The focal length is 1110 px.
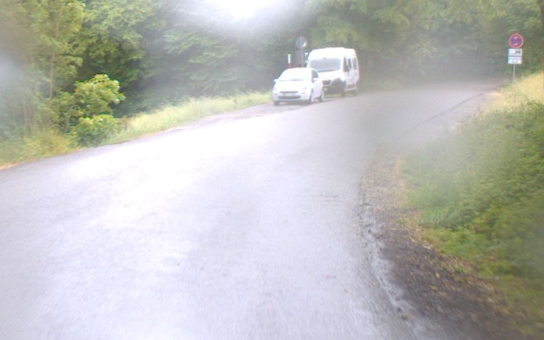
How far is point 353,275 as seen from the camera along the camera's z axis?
9.46 meters

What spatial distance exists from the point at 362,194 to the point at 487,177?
99.7 inches

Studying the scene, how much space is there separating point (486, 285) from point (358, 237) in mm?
2106

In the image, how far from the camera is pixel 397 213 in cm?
1369

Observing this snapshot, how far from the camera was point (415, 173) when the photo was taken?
738 inches

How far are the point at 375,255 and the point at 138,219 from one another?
290 cm

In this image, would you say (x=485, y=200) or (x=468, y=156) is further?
(x=468, y=156)

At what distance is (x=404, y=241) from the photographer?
1150cm

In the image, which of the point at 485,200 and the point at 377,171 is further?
the point at 377,171

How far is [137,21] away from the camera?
77385 millimetres

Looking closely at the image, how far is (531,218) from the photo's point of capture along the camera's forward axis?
37.8 feet

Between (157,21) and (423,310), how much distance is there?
7182cm

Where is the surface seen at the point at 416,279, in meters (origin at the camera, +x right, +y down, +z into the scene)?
(1.17, 0.85, 9.36)

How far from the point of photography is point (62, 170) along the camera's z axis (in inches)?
698

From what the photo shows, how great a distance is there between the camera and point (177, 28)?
258 feet

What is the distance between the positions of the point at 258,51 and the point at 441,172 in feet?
194

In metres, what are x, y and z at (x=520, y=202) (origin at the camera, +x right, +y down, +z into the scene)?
(2.45, 0.30, 11.42)

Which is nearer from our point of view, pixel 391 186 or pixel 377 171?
pixel 391 186

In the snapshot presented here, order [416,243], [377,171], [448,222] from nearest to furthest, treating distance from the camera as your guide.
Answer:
[416,243], [448,222], [377,171]

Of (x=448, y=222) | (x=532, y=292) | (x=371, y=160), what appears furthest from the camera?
(x=371, y=160)

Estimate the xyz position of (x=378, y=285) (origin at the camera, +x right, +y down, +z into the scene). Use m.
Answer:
(0.84, 0.87, 9.12)

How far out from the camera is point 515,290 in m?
9.49

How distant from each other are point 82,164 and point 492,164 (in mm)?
7629
